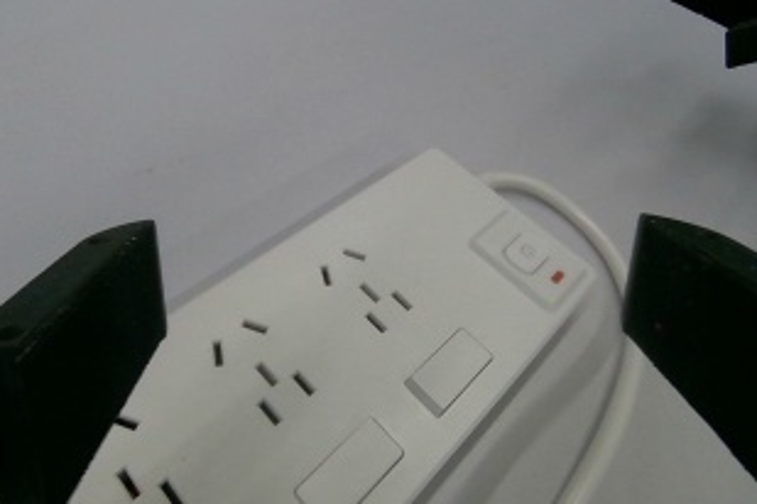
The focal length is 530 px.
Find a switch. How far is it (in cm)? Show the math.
Location: (444, 375)
Edge pixels: (433, 355), (465, 388)
Apparent size = sqrt((465 - 433)^2 + (388 - 355)^2) = 46 px
True size ≈ 1.4 cm
Depth = focal length * true size / apparent size = 530 * 1.4 / 46 = 16.1 cm
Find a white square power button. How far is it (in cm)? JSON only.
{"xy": [527, 253], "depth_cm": 19.7}
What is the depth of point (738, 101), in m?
0.342
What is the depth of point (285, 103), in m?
0.271
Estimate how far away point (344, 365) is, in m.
0.160
